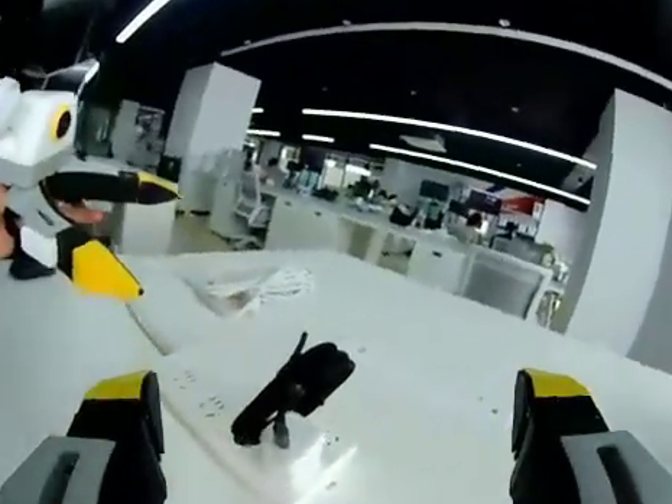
Distance of the small white charger at pixel (304,455) from the lens?
Options: 17.2 centimetres | 36.4 centimetres
Answer:
17.2 centimetres
Which would the camera see as farther away: the white desk at pixel (455,376) or the surface at (226,85)?
Options: the surface at (226,85) | the white desk at pixel (455,376)
Answer:
the surface at (226,85)
Is the camera closer to the surface at (409,498) than to the surface at (213,331)?
Options: No | Yes
Answer:
Yes
